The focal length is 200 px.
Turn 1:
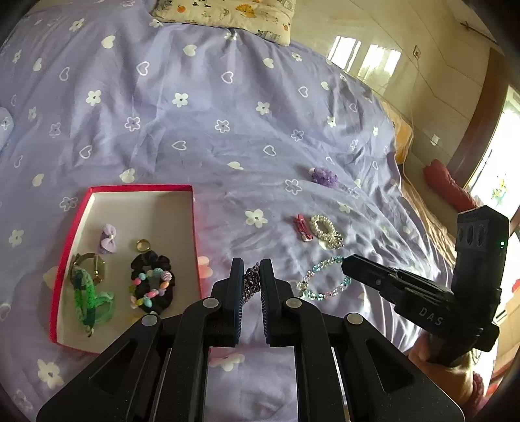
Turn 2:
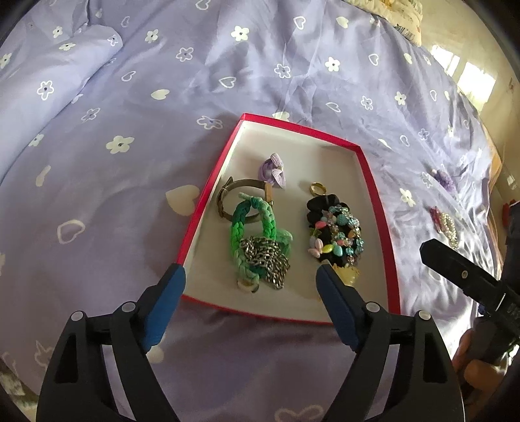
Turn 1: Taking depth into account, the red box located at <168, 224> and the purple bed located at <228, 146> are 27.7 centimeters apart.
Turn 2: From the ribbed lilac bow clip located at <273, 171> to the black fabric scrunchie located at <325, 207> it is 7.6 centimeters.
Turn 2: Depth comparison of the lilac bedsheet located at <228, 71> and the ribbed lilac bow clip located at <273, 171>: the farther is the lilac bedsheet.
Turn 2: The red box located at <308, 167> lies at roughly 28.0 centimeters from the camera.
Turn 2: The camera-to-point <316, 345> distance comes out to 12.5 centimeters.
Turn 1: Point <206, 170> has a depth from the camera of 42.0 centimeters.
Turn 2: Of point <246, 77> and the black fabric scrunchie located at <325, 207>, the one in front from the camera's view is the black fabric scrunchie located at <325, 207>.
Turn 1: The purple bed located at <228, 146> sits 49.7 centimeters from the camera.
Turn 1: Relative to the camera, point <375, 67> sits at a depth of 135.3 centimeters.
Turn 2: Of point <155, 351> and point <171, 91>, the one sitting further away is point <171, 91>.
